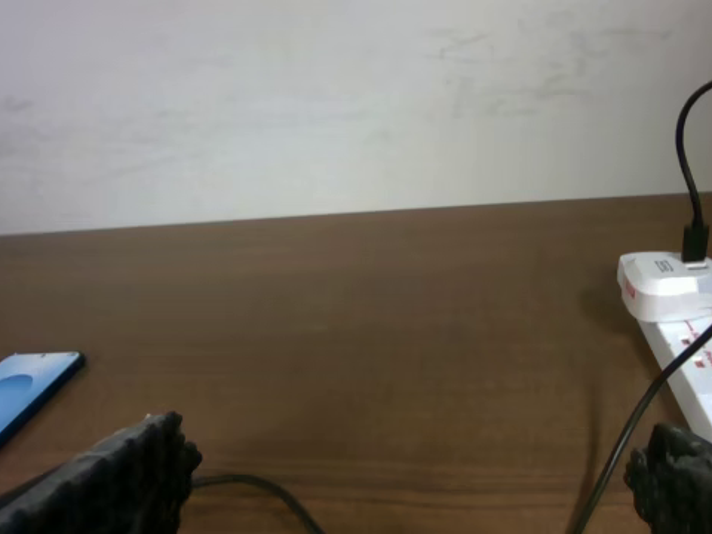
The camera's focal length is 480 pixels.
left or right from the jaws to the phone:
left
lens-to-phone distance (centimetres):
36.4
